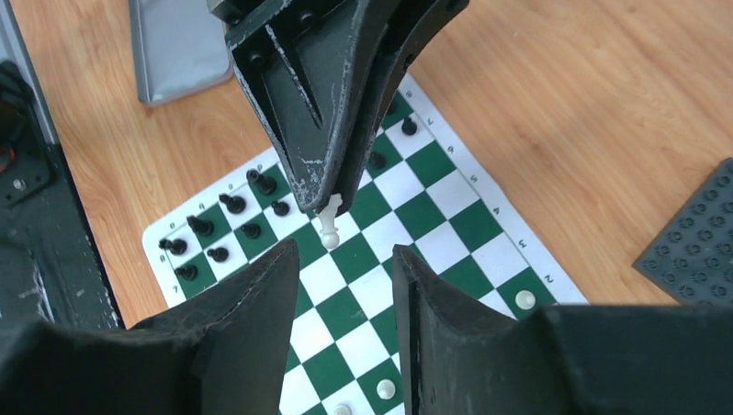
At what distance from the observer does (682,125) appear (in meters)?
0.36

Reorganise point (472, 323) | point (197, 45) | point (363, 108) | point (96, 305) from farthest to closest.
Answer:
1. point (197, 45)
2. point (96, 305)
3. point (363, 108)
4. point (472, 323)

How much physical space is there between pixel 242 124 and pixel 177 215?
12.0 centimetres

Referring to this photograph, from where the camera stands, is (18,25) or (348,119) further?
(18,25)

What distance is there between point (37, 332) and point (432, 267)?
346 mm

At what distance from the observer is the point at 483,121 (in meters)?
0.39

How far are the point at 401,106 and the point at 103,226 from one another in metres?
0.35

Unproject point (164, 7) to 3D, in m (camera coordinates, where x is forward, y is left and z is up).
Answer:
(0.485, 0.254, 0.252)

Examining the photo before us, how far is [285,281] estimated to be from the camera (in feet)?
0.40

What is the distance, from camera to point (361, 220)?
0.39 meters

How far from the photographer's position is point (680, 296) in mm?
324

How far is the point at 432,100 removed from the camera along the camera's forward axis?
1.327 feet

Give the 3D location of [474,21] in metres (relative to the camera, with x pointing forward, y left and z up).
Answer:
(0.418, -0.115, 0.198)

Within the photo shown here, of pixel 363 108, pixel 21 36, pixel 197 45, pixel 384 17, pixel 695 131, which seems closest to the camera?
pixel 384 17

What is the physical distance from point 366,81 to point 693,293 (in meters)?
0.33

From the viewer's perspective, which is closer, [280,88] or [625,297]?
[280,88]

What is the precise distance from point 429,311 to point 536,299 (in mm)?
303

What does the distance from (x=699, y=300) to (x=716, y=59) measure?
22.8cm

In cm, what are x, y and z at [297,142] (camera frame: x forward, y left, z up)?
(17.0, 3.0, 2.8)

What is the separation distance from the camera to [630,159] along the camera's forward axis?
362mm

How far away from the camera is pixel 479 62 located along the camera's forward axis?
0.41m

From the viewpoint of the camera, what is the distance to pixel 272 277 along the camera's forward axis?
106mm

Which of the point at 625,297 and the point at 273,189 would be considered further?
the point at 273,189
